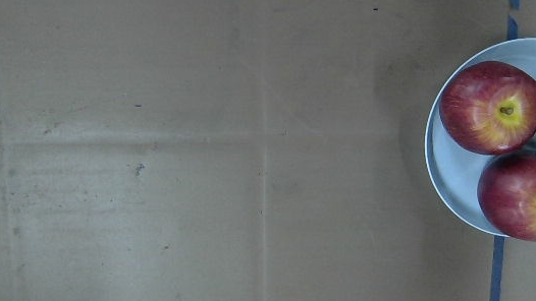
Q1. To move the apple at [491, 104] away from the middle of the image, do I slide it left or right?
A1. right

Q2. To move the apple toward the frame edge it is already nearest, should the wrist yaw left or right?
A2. left

